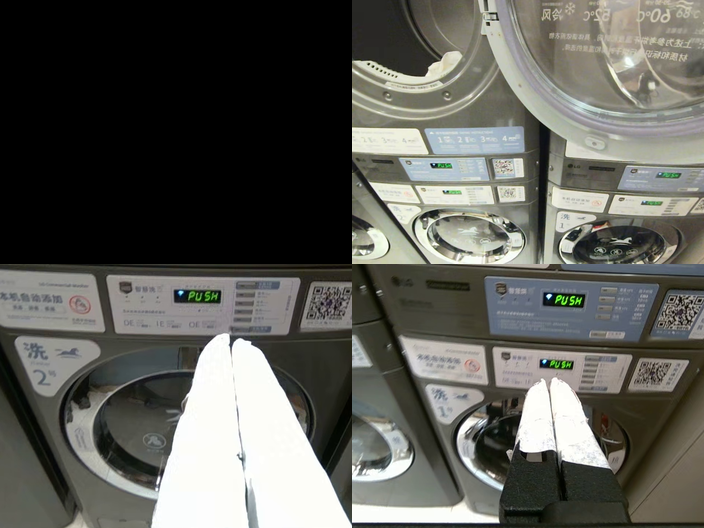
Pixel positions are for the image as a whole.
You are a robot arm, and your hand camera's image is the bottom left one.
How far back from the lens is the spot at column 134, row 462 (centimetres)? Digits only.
92.5
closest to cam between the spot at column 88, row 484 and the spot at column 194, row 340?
spot at column 194, row 340
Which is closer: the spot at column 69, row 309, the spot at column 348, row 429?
spot at column 69, row 309
